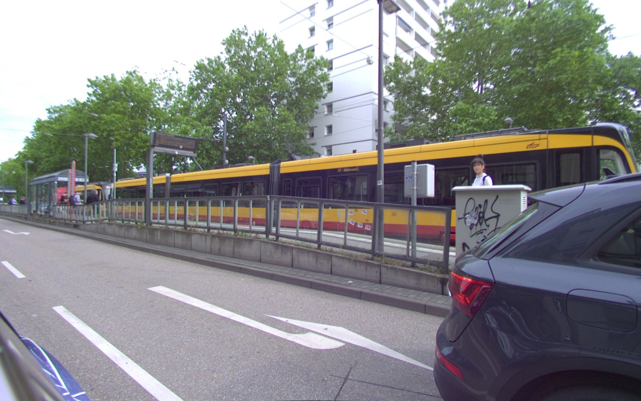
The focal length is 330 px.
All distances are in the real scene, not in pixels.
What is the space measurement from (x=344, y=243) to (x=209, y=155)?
113ft

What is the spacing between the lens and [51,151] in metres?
57.0

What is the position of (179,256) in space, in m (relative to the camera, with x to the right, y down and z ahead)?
(-3.46, 1.42, 8.49)

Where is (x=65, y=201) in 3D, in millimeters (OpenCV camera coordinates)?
(-15722, 144, 20928)

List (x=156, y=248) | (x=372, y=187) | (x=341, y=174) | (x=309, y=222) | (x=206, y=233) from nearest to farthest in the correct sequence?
(x=206, y=233) → (x=156, y=248) → (x=372, y=187) → (x=341, y=174) → (x=309, y=222)

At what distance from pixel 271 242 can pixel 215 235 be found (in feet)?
7.02

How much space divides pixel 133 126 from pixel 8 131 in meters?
12.0

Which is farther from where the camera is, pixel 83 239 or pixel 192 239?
pixel 83 239

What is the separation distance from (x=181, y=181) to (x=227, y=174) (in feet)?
17.2

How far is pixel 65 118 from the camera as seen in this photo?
51.3 metres

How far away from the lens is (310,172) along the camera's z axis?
14.3m

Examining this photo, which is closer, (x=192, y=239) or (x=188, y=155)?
(x=192, y=239)

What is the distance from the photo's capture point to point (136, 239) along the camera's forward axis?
1169cm

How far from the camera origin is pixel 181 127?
35044 mm

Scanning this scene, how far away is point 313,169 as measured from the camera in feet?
46.6

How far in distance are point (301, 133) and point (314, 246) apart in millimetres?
31806

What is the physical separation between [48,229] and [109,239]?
362 inches

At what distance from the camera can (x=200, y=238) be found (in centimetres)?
887

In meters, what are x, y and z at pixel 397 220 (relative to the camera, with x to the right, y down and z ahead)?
(2.83, 0.70, 11.55)

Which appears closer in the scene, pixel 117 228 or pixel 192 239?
pixel 192 239

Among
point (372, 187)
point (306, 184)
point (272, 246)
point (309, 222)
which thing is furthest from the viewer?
point (306, 184)

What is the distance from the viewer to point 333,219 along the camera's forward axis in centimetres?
1341

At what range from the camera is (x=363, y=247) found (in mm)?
5817
